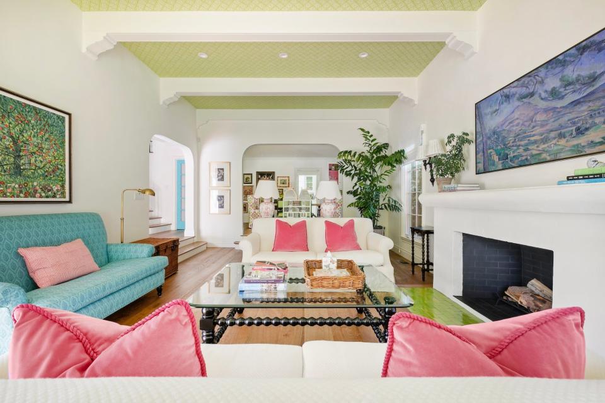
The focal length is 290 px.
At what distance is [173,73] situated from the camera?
14.9 ft

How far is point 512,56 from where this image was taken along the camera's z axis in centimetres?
245

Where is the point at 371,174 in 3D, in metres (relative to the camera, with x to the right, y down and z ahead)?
(1.33, -0.51, 5.54)

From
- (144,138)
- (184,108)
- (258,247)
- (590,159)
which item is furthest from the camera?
(184,108)

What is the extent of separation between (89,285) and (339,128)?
5391 mm

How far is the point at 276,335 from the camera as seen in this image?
88.4 inches

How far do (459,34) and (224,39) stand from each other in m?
2.50

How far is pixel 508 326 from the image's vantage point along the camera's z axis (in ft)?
2.17

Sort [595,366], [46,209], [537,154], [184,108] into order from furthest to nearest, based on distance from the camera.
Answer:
[184,108]
[46,209]
[537,154]
[595,366]

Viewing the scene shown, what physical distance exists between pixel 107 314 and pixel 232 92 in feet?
12.3

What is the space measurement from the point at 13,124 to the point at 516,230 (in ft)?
13.2

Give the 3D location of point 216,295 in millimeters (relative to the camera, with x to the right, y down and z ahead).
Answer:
(-558, 607, 1870)

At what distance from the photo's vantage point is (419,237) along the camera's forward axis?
4.61 meters

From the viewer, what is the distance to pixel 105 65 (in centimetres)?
342

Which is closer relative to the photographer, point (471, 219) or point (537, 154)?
point (537, 154)

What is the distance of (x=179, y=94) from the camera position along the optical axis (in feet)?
15.8

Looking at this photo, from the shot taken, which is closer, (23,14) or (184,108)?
(23,14)

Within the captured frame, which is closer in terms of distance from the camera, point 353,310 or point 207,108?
point 353,310

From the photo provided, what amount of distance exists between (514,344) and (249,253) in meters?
2.86

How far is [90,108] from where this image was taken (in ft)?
10.4

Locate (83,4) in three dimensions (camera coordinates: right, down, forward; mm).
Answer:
(-2273, -2044, 2992)

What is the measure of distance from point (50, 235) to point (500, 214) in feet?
12.2

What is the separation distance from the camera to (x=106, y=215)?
346 cm
